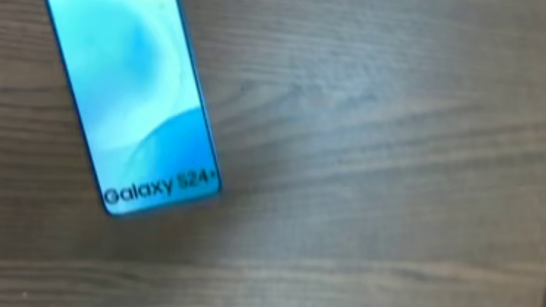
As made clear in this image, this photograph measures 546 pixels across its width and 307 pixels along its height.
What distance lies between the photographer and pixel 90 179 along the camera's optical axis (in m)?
0.319

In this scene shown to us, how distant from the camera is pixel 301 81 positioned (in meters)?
0.324

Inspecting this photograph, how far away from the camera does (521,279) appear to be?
0.350 meters

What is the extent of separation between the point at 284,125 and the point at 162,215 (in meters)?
0.100

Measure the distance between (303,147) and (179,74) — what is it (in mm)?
92

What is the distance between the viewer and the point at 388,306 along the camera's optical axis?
34.3cm

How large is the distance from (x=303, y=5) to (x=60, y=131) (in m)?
0.173

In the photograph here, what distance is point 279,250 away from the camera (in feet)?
1.092

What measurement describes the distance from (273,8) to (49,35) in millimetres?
138

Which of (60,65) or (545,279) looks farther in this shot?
(545,279)

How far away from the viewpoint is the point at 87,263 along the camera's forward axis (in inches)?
12.77

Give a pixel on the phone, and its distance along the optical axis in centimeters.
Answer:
(129, 78), 30.7 centimeters

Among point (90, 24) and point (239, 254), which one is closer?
point (90, 24)

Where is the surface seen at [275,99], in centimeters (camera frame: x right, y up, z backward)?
(0.2, 3.6, -32.3)

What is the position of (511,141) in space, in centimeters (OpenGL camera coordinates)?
(17.9, 0.9, -33.9)

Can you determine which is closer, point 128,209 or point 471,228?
point 128,209

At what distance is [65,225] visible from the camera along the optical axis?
0.321 meters

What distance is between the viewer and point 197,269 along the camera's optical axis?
33.0cm
